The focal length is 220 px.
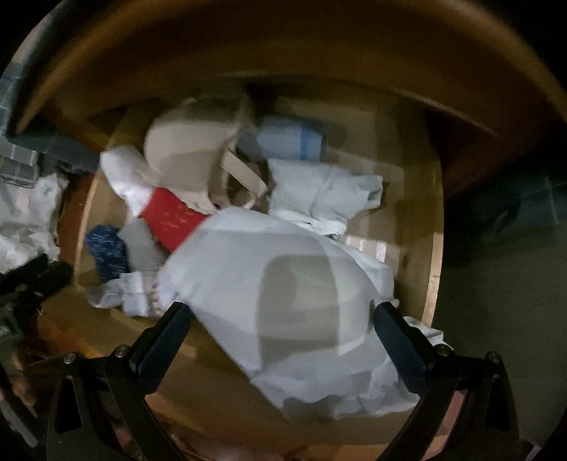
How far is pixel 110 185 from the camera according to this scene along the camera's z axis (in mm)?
194

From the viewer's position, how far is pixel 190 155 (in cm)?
17.7

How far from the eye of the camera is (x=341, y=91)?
0.201 metres

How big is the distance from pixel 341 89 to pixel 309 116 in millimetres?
51

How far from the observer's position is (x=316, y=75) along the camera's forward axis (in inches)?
3.48

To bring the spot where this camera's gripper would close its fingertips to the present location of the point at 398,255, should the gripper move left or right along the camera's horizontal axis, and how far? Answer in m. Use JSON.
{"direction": "right", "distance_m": 0.113}

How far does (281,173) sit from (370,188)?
0.249 ft

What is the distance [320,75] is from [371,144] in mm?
150

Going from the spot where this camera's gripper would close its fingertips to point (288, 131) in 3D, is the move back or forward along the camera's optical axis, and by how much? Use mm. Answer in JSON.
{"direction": "forward", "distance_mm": 48}

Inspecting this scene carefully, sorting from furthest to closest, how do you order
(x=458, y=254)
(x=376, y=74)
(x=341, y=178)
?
(x=458, y=254), (x=341, y=178), (x=376, y=74)

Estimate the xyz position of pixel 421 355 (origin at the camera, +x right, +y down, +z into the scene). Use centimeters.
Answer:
(5.3, 4.4, 6.2)

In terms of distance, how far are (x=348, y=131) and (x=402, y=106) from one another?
0.075m

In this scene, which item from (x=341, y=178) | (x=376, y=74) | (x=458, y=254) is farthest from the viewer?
(x=458, y=254)

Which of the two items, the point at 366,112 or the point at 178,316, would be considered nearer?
the point at 178,316

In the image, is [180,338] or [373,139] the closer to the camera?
[180,338]

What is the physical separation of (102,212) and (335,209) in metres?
0.260

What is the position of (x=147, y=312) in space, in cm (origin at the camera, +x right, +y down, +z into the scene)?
(-11.8, 6.4, 15.7)

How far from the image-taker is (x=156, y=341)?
7.3 centimetres

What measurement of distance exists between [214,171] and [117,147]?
0.481ft

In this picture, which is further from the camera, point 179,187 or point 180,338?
point 179,187

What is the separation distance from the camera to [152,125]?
0.196m

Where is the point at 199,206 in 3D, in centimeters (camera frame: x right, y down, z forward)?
(-7.2, -2.8, 18.0)

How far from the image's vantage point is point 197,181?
176 millimetres

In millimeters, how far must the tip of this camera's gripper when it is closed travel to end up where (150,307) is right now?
121

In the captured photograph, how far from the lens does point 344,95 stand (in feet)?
0.678

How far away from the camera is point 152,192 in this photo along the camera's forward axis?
0.198 m

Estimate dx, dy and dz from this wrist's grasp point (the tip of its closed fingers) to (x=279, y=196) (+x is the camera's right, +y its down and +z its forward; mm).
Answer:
(-4, -73, 56)
